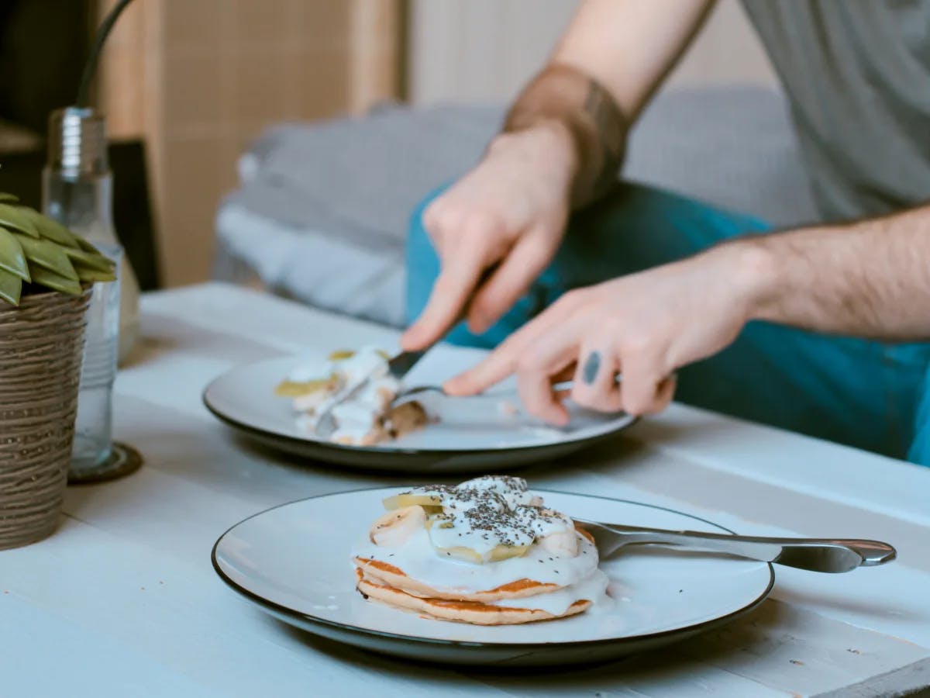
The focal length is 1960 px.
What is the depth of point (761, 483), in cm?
115.1
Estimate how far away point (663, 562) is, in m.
0.970
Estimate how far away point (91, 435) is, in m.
1.099
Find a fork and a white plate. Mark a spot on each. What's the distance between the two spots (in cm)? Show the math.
Fork: at (748, 547), depth ≈ 95.1 cm
White plate: at (334, 609), depth ≈ 90.2 cm
Offset in the image plane ≈ 19.9 cm
Depth offset = 95.1 − 90.2 = 4.9 cm
Total distance = √(offset in the image plane² + depth offset²) = √(19.9² + 4.9²) = 20.5 cm
